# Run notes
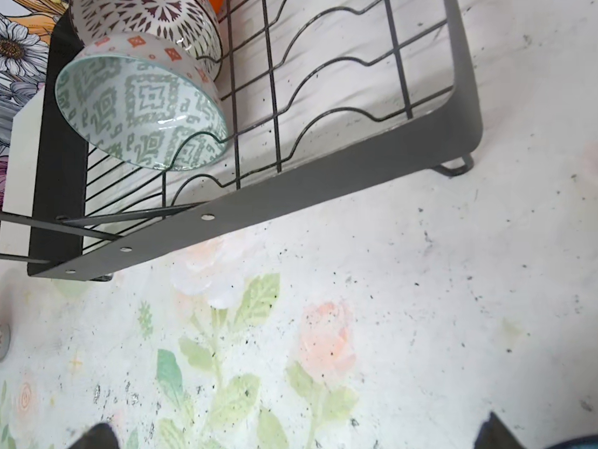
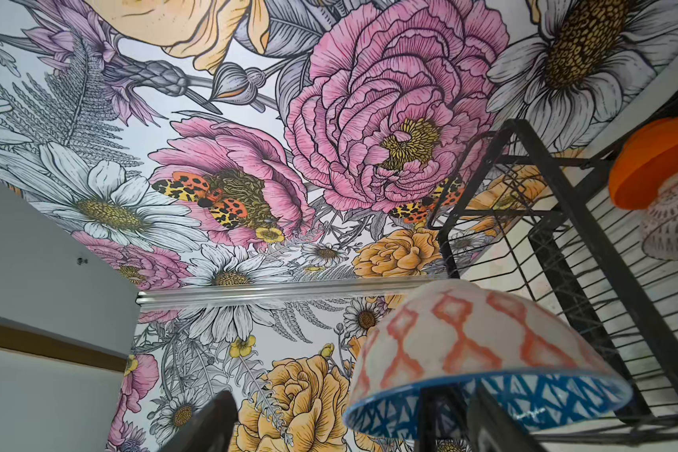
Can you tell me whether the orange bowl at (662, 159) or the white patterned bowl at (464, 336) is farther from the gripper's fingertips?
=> orange bowl
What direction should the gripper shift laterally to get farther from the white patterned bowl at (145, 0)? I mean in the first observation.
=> right
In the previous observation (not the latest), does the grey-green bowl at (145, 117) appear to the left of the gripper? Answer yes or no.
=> Yes
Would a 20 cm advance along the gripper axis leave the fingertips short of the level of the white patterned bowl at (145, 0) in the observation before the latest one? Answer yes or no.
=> Yes
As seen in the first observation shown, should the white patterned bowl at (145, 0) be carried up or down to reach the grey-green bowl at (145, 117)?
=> down
